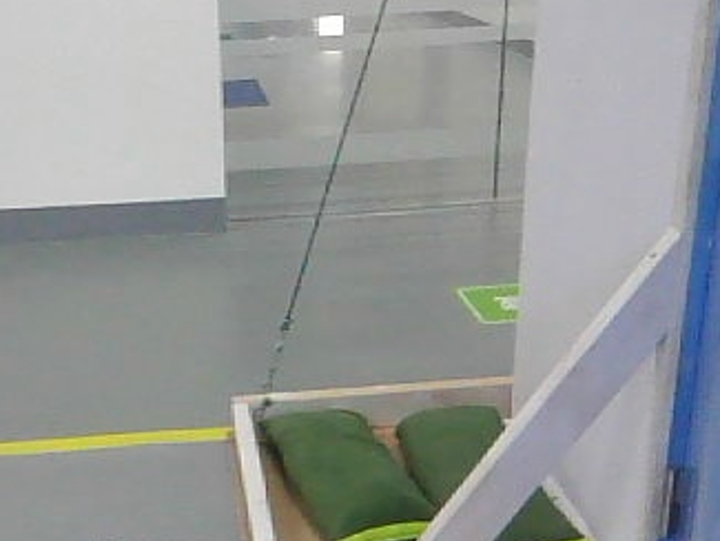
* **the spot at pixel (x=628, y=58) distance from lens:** 1.6 m
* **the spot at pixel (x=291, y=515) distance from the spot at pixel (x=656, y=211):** 0.8 m
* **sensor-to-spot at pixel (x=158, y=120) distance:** 3.4 m
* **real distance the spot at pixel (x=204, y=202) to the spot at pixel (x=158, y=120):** 0.3 m
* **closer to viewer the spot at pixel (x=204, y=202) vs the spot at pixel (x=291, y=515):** the spot at pixel (x=291, y=515)
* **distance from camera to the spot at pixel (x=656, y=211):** 1.5 m
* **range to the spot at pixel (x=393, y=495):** 1.8 m
